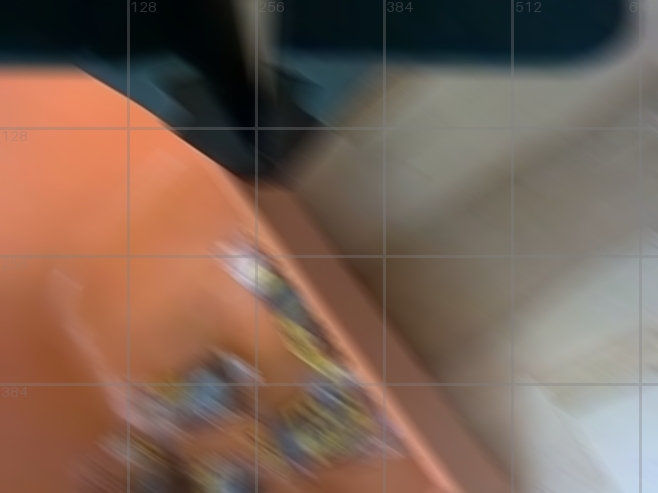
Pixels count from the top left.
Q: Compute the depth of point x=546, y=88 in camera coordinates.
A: 124 mm, roughly.
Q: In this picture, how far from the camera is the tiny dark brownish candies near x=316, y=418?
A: Roughly 153 mm from the viewpoint.
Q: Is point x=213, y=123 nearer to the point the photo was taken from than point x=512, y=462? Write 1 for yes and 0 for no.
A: 1
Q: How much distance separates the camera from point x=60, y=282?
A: Roughly 191 mm.
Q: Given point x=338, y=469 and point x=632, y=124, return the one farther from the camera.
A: Probably point x=338, y=469.
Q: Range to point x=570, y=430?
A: I'd say 135 mm.
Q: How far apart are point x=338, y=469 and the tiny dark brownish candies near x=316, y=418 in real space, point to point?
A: Best guess: 23 mm.
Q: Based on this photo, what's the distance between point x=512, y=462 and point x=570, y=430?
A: I get 20 mm.
